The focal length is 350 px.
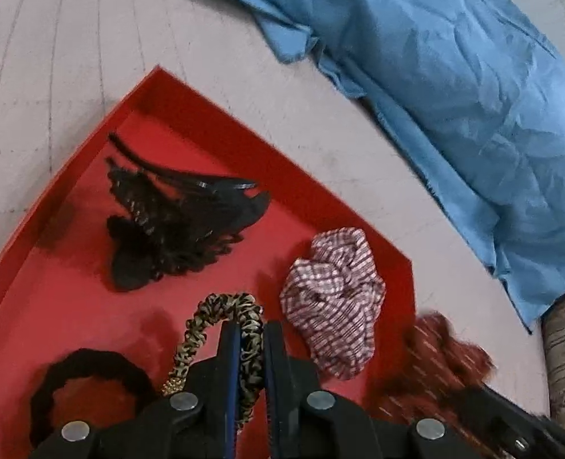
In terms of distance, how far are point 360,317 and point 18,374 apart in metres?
0.174

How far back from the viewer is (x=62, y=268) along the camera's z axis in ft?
0.413

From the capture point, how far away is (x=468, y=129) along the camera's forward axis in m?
0.469

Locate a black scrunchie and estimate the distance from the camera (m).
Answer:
[84,389], 0.110 m

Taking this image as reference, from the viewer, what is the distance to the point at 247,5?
0.361m

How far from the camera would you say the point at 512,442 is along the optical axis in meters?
0.110

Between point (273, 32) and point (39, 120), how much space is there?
0.295m

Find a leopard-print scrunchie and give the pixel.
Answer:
(221,309)

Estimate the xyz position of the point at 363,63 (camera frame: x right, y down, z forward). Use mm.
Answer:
(117, -231, 445)

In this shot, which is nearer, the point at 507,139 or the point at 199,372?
the point at 199,372

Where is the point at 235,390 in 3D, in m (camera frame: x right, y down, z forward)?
(-0.012, 0.042, 0.084)

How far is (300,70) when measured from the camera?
0.388 m

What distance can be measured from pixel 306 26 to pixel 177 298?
15.57 inches

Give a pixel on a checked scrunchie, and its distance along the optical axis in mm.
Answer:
[336, 297], 194 mm

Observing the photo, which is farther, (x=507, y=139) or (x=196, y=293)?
(x=507, y=139)

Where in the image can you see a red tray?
[27,303]

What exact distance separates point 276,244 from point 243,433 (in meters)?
0.115

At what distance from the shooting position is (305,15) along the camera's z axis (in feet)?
1.303

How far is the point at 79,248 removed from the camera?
0.443 ft

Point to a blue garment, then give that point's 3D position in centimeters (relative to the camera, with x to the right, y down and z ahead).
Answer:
(427, 57), at (20.5, -23.7, 41.7)

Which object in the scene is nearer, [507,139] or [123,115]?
[123,115]

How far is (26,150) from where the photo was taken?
13.8 centimetres
